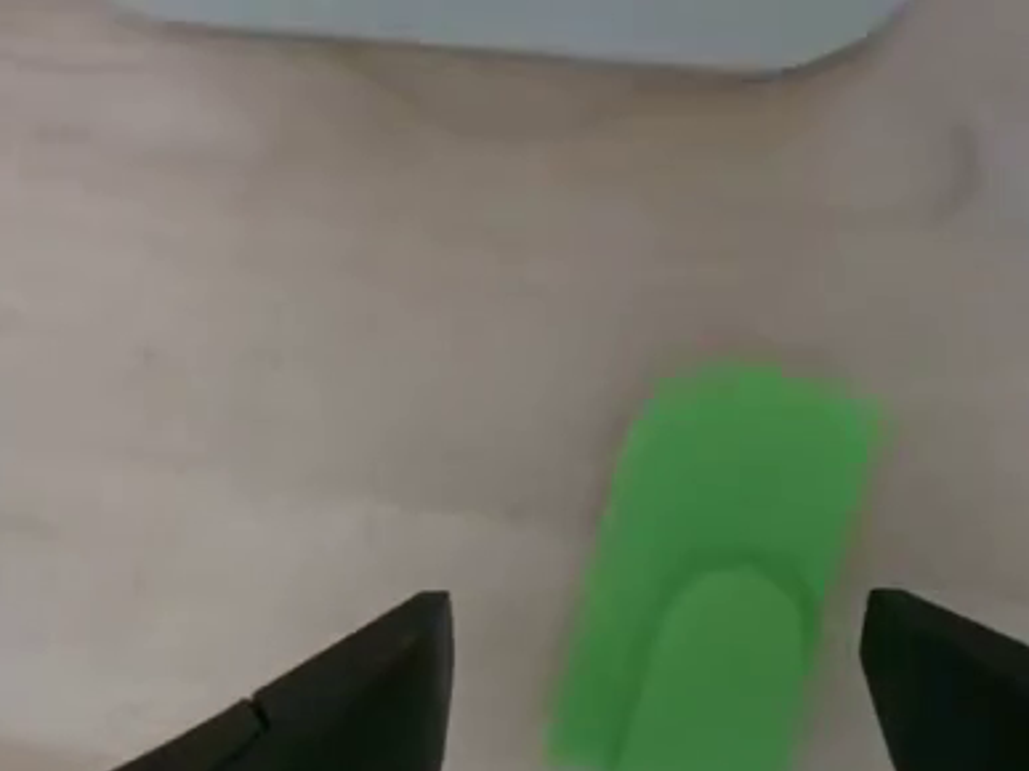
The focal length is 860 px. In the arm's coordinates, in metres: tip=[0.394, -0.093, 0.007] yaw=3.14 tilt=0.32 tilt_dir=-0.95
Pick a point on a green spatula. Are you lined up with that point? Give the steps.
Green spatula: at (711, 612)
Going straight down, the gripper lands at: (663, 600)
Error right in the picture ≈ 0.007 m
Error up in the picture ≈ -0.002 m
Picture right, in the arm's axes = (cos(yaw), sin(yaw)) = (cos(3.14), sin(3.14)) = (-1.000, 0.002)
Picture up, in the arm's axes = (-sin(yaw), cos(yaw)) = (-0.002, -1.000)
Move = error right × picture right + error up × picture up = 0.007 × (-1.000, 0.002) + (-0.002) × (-0.002, -1.000) = (-0.007, 0.002) m
Goal = tip + move = (0.394, -0.093) + (-0.007, 0.002) = (0.387, -0.091) m
Distance to move = √((-0.007)² + 0.002²) = 0.007 m
Lined up (within 0.02 m)? 0.007 < 0.02, so yes
